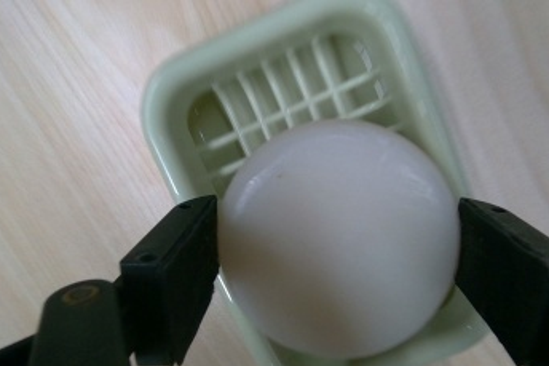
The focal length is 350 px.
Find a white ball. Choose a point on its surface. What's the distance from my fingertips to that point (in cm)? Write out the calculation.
Where the fingertips would meet: pixel (328, 218), depth ≈ 11.2 cm
White ball: pixel (340, 221), depth ≈ 7.7 cm
Forward = object depth - fingertip depth = 7.7 - 11.2 = -3.5 cm
Right of the fingertips ≈ 0.0 cm
Down from the fingertips ≈ -0.2 cm
Straight-line distance = sqrt(forward^2 + right^2 + down^2) = sqrt((-3.5)^2 + 0.0^2 + (-0.2)^2) = 3.5 cm
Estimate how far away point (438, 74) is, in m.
0.127
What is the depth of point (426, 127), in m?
0.098
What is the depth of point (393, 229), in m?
0.078
